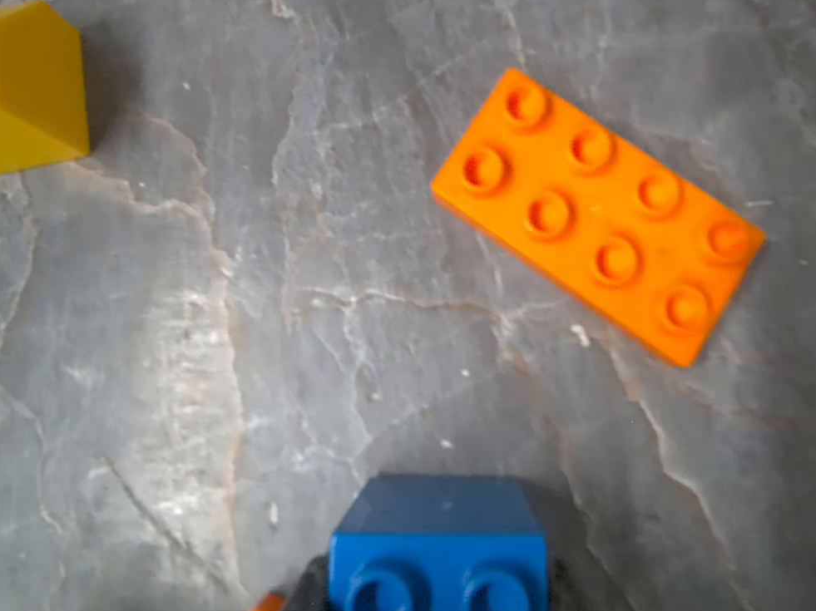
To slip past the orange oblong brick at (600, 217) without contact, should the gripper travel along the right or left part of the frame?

left

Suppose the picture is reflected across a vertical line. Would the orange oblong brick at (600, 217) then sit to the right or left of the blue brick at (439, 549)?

left

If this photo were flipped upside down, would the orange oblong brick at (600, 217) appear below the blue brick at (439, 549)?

yes

